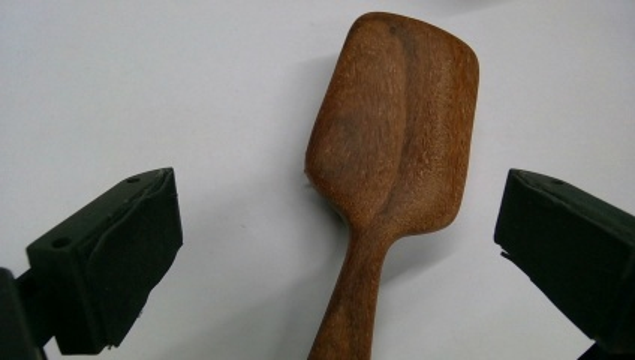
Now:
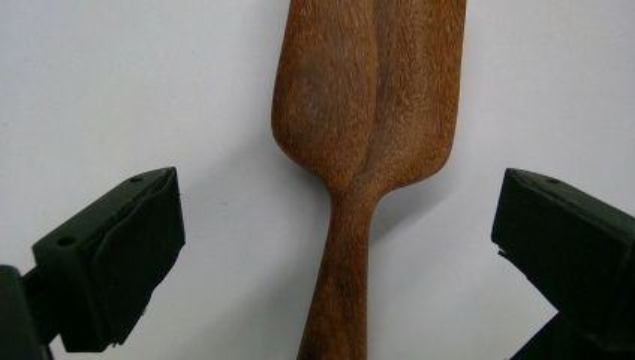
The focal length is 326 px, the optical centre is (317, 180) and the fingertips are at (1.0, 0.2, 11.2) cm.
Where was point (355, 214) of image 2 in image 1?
[372, 250]
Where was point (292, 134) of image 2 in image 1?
[324, 170]
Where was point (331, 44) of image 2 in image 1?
[368, 103]
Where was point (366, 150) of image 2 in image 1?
[388, 195]
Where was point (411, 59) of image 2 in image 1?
[432, 127]
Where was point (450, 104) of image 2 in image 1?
[461, 170]
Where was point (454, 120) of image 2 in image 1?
[463, 185]
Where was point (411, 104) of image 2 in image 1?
[430, 163]
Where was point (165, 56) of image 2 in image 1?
[213, 89]
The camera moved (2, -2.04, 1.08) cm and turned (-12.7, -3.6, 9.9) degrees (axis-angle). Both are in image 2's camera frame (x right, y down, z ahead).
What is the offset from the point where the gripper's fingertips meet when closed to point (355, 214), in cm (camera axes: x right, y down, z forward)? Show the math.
Match in image 1: (372, 250)
Lens distortion: small
Without the rotation = (372, 250) rotated by (12.7, 3.6, -9.9) degrees = (397, 165)
Disparity in y = 165 - 214 = -49 px
Pixels from centre = 165 - 180 = -15 px
Depth = (focal length × move down - pixels from centre × move ahead) / disparity = (326 × (-2.04) - (-15) × 1.08) / (-49) = (-665.04 - (-16.2)) / (-49) = -648.84 / (-49) = 13.2 cm
Right of the camera = (x - centre x) × depth / focal length = (355 - 317) × 13.2 / 326 = 1.5 cm
Down from the camera = (y - centre y) × depth / focal length = (214 - 180) × 13.2 / 326 = 1.4 cm
From the fingertips = (right, down, depth) - fingertips = (1.5, 1.4, 13.2) - (1.0, 0.2, 11.2) = (0.5, 1.2, 2.0) cm
Between the fingers? no
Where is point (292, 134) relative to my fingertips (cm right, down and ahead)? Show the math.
Match in image 1: (324, 170)
Lens distortion: small
Without the rotation = (324, 170) rotated by (12.7, 3.6, -9.9) degrees = (337, 93)
Disparity in x = 337 - 292 = 45 px
Pixels from centre = 337 - 317 = 20 px
Depth = (focal length × move right - pixels from centre × move ahead) / disparity = (326 × 2 - 20 × 1.08) / 45 = (652 - 21.6) / 45 = 630.4 / 45 = 14.0 cm
Right of the camera = (x - centre x) × depth / focal length = (292 - 317) × 14.0 / 326 = -1.1 cm
Down from the camera = (y - centre y) × depth / focal length = (134 - 180) × 14.0 / 326 = -2.0 cm
From the fingertips = (right, down, depth) - fingertips = (-1.1, -2.0, 14.0) - (1.0, 0.2, 11.2) = (-2.1, -2.2, 2.8) cm
Between the fingers? no
